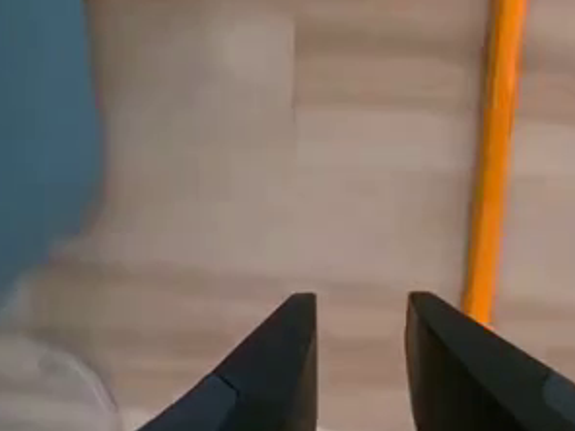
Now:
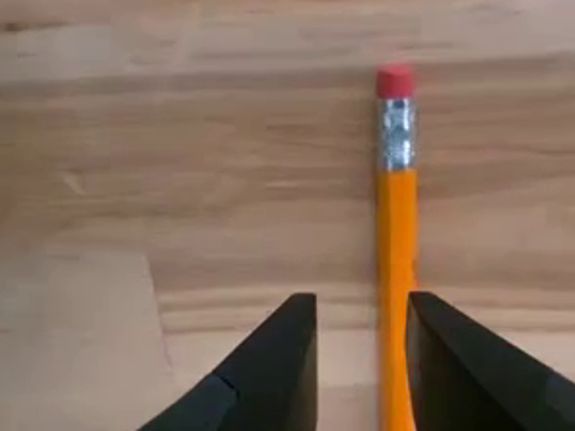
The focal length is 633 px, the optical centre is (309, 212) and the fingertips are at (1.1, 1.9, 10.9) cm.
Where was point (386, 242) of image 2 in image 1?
[496, 26]
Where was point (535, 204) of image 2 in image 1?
out of view
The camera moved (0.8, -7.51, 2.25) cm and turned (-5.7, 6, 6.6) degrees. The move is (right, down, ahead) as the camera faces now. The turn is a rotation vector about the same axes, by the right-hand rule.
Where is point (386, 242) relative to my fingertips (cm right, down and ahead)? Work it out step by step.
Same point in image 1: (496, 26)
Lens distortion: small
Corrected for the turn = (496, 26) rotated by (5.7, -6, -6.6) degrees = (405, -56)
Shift in y = -56 − 242 = -298 px
Pixels from centre = -56 − 212 = -268 px
Depth = (focal length × move down − pixels from centre × move ahead) ÷ shift = (633 × (-7.51) − (-268) × 2.25) ÷ (-298) = (-4753.83 − (-603)) ÷ (-298) = -4150.83 ÷ (-298) = 13.9 cm
Right of the camera = (x − centre x) × depth ÷ focal length = (386 − 309) × 13.9 ÷ 633 = 1.7 cm
Down from the camera = (y − centre y) × depth ÷ focal length = (242 − 212) × 13.9 ÷ 633 = 0.7 cm
From the fingertips = (right, down, depth) − fingertips = (1.7, 0.7, 13.9) − (1.1, 1.9, 10.9) = (0.6, -1.2, 3.0) cm
Would the fingertips close on that exact spot? no
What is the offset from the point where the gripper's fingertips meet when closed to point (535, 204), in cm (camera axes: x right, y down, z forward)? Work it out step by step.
Same point in image 1: out of view, so can't triangulate
Depth by eye ≈ 13.5 cm
Right of the camera = (x − centre x) × depth ÷ focal length = (535 − 309) × 13.5 ÷ 633 = 4.8 cm
Down from the camera = (y − centre y) × depth ÷ focal length = (204 − 212) × 13.5 ÷ 633 = -0.2 cm
From the fingertips = (right, down, depth) − fingertips = (4.8, -0.2, 13.5) − (1.1, 1.9, 10.9) = (3.7, -2.1, 2.6) cm
Would the fingertips close on that exact spot? no
